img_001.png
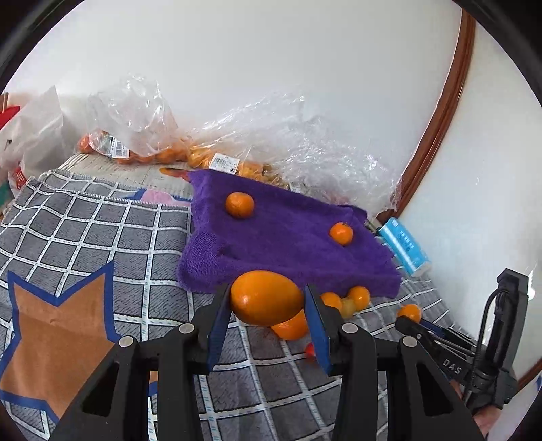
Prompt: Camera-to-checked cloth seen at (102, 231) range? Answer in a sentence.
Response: Seen from the camera, the checked cloth seen at (102, 231) lies at a depth of 177 mm.

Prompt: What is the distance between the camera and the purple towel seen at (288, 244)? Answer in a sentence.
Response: The range from the camera to the purple towel seen at (288, 244) is 305 mm.

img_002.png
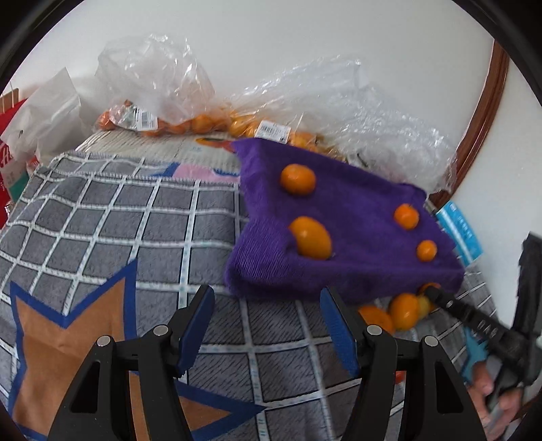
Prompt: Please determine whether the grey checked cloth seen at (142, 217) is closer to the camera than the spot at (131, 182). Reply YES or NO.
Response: YES.

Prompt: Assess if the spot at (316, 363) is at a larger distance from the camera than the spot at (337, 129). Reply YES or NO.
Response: NO.

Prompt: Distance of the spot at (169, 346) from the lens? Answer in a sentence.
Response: In this image, the depth of the spot at (169, 346) is roughly 63 mm.

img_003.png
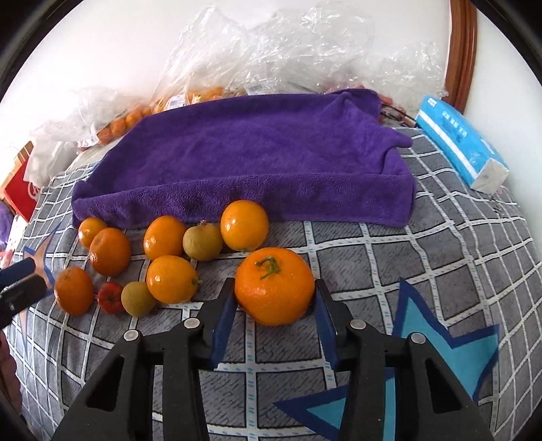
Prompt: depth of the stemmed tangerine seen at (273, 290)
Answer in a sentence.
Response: The range from the camera to the stemmed tangerine seen at (273, 290) is 95 mm.

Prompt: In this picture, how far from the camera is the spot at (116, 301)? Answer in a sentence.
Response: The spot at (116, 301) appears at a camera distance of 107 mm.

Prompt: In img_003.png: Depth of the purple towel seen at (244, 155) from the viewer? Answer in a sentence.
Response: The purple towel seen at (244, 155) is at a depth of 211 mm.

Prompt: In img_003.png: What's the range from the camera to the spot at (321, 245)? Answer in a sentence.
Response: The picture puts the spot at (321, 245) at a depth of 144 mm.

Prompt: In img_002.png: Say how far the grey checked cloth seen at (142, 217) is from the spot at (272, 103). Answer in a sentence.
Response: Taking depth into account, the grey checked cloth seen at (142, 217) and the spot at (272, 103) are 289 mm apart.

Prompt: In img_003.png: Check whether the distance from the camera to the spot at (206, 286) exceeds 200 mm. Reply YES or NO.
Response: NO.

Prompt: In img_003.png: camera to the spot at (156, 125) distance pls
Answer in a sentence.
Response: Measured from the camera, the spot at (156, 125) is 256 mm away.

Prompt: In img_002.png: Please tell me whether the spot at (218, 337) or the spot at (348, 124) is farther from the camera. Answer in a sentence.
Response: Checking the spot at (218, 337) against the spot at (348, 124), the farther from the camera turns out to be the spot at (348, 124).

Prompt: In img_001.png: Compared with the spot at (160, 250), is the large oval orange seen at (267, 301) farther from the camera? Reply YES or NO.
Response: NO.

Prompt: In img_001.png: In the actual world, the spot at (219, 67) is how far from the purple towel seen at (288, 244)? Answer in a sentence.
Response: distance from the spot at (219, 67) to the purple towel seen at (288, 244) is roughly 413 mm

